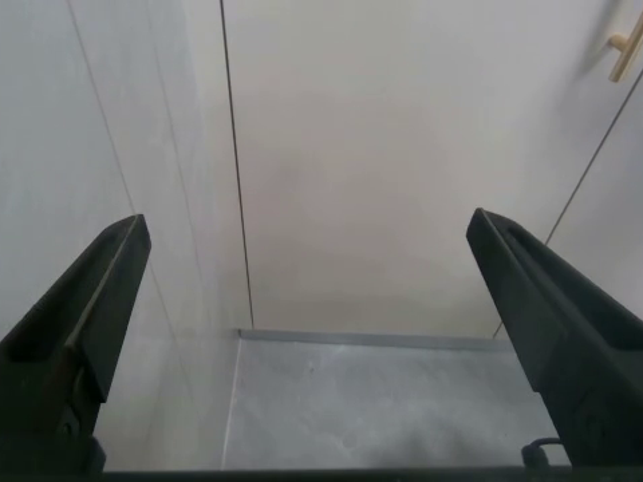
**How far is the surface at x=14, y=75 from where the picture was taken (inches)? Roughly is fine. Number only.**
6

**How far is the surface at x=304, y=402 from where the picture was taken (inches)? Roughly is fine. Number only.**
30

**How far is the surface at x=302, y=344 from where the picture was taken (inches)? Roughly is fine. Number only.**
33

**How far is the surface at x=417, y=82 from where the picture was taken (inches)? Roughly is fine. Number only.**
18

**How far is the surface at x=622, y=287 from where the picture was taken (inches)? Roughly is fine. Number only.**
27

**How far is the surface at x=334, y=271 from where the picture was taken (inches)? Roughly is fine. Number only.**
25

